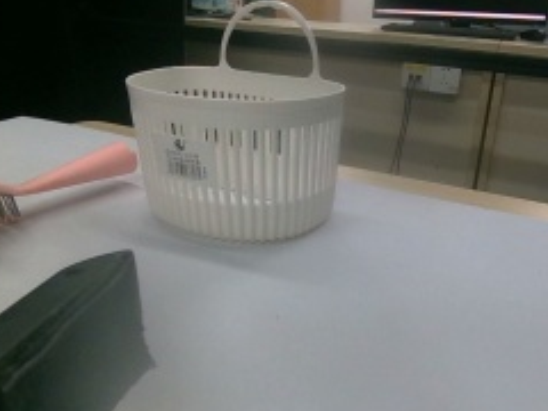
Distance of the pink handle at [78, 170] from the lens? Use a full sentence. From where the picture was taken, the pink handle at [78, 170] is about 389 mm away.
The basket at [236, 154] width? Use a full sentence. To fit around the basket at [236, 154], the fingers should spread 143 mm.
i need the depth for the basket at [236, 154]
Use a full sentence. The distance between the lens and the basket at [236, 154] is 314 mm.
